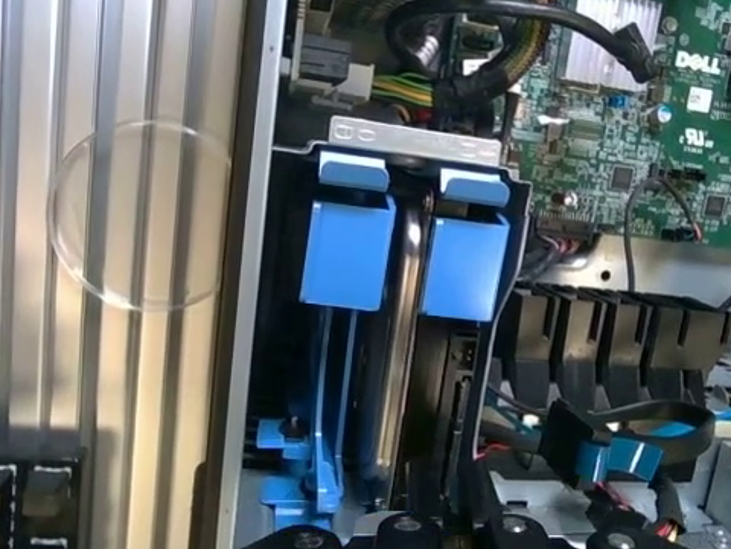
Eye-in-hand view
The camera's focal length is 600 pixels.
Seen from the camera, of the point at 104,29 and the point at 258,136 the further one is the point at 104,29.
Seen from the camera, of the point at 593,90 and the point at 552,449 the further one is the point at 593,90.
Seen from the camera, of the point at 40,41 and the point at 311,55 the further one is the point at 40,41.
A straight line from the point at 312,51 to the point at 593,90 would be 0.185 metres long.
